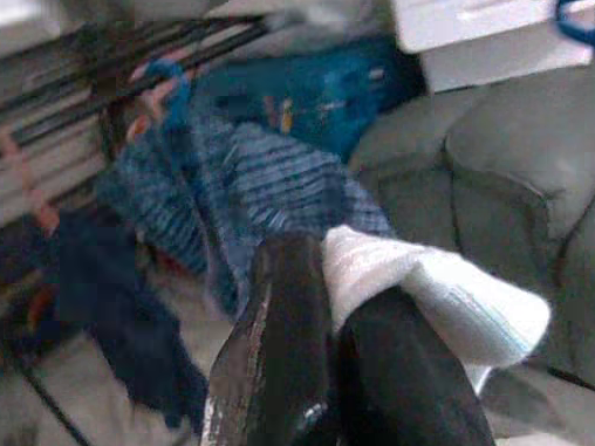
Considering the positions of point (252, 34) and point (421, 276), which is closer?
point (421, 276)

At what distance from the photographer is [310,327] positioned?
0.203 feet

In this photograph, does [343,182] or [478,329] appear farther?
[343,182]

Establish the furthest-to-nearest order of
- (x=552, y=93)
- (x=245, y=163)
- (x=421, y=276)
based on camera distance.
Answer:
1. (x=552, y=93)
2. (x=245, y=163)
3. (x=421, y=276)

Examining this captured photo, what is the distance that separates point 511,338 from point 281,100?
3.008 ft

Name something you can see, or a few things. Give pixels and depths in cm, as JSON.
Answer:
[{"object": "white cloth", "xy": [425, 290], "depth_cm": 6.8}]

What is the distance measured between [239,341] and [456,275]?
1.25 inches

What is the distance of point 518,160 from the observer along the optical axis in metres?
0.700

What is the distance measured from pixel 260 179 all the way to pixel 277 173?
21mm

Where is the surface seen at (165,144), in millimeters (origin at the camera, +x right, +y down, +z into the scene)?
(-162, -96, 578)

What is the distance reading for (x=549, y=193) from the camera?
67.6 centimetres

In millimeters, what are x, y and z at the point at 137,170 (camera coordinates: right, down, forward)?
(-201, -66, 590)

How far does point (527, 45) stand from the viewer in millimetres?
848

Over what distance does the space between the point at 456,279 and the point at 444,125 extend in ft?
2.611

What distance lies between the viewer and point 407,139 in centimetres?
83.1

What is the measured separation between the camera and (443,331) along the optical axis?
0.069 meters

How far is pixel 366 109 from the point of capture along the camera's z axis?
3.126 feet

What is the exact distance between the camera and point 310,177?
57.6 cm
